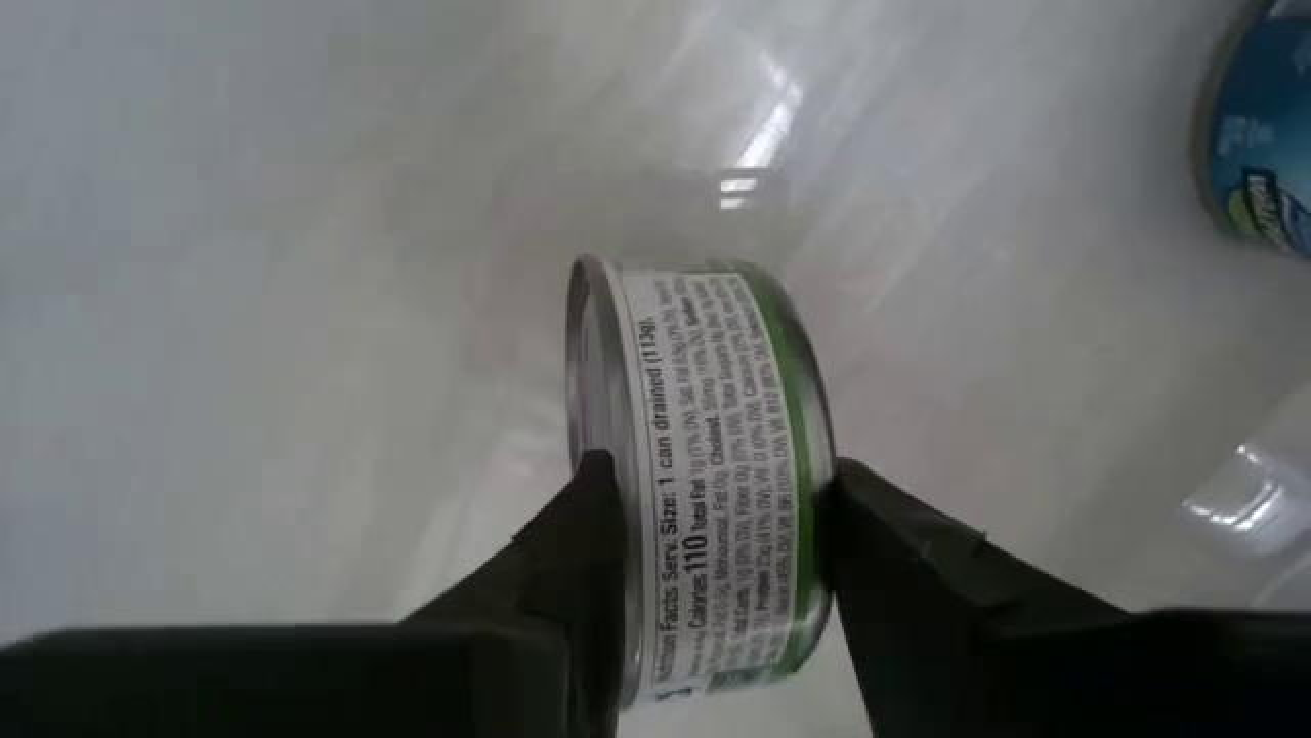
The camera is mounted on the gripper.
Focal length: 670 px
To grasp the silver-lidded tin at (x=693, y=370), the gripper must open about 32 mm.
